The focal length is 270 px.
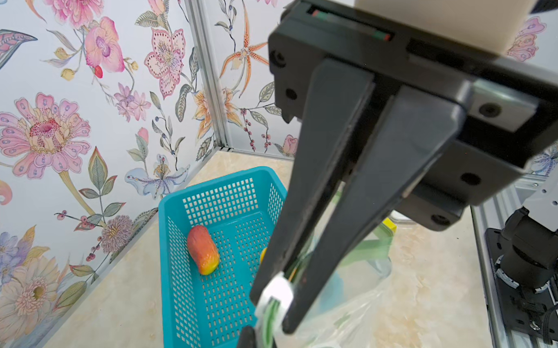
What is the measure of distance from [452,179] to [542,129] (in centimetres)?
3.0

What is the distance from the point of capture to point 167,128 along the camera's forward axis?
29.14 inches

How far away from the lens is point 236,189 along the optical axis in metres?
0.636

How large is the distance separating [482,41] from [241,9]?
75.7 cm

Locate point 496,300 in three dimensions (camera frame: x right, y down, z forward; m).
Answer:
(0.361, 0.200, 0.482)

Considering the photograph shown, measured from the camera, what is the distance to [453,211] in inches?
4.64

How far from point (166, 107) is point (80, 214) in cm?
33.1

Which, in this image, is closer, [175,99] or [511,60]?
[511,60]

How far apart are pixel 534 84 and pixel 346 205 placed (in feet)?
0.213

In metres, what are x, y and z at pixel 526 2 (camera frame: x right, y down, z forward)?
(0.065, -0.042, 0.080)

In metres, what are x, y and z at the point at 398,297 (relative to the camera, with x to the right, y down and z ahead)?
(0.209, 0.206, 0.496)

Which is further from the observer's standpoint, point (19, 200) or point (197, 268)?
point (197, 268)

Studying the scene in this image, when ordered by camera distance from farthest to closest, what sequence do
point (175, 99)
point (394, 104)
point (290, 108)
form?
point (175, 99) > point (290, 108) > point (394, 104)

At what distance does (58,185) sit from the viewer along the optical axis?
0.481 meters

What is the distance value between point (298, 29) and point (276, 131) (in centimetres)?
80.7

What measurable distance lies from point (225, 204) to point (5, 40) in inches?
17.96

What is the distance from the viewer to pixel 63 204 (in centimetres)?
49.4

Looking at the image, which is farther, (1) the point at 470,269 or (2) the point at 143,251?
(2) the point at 143,251

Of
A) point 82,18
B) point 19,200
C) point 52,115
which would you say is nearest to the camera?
point 19,200

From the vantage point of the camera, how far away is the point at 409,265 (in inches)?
21.33

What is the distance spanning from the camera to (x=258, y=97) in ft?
2.827

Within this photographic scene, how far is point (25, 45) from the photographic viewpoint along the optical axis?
41.5cm

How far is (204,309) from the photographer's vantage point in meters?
0.485
